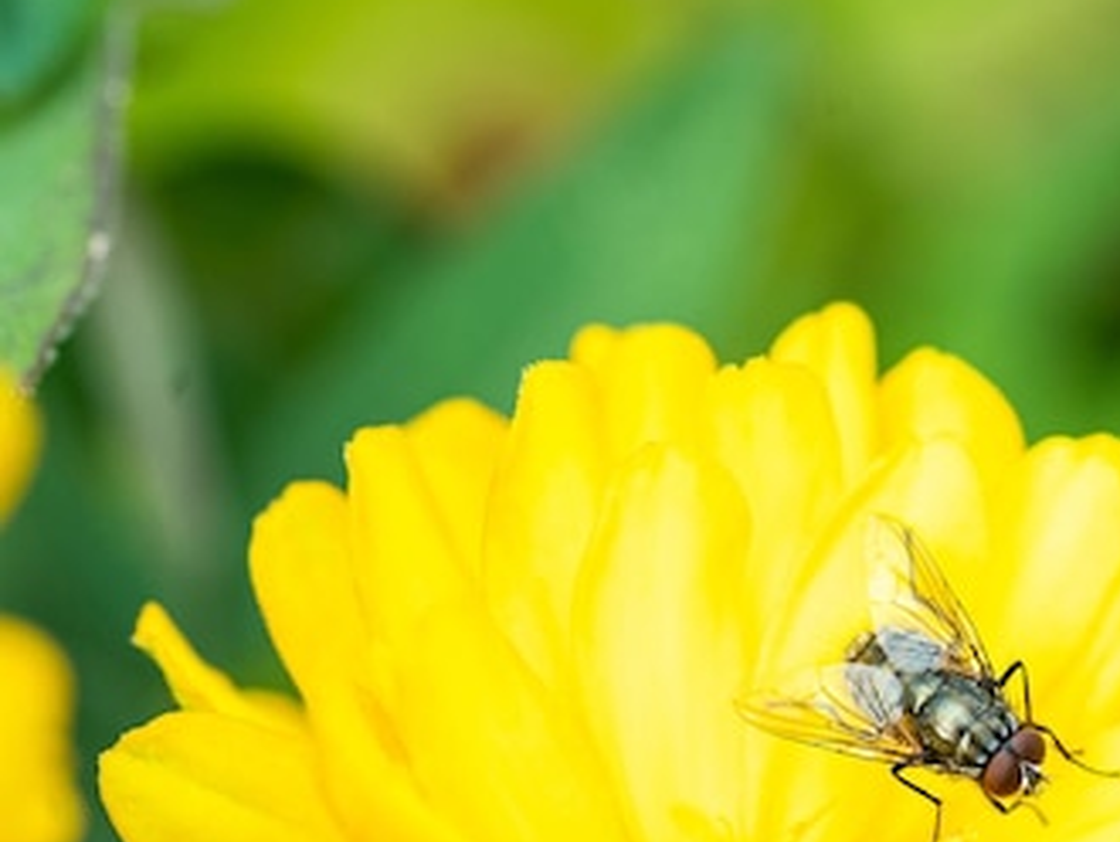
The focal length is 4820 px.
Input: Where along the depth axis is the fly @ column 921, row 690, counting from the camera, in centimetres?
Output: Approx. 14.5cm
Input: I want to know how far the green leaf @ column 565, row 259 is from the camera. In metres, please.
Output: Approx. 0.211m
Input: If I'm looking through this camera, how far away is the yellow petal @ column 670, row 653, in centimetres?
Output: Approx. 14.0cm
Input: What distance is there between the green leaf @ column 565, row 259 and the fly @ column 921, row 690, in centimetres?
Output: Approx. 7.1cm
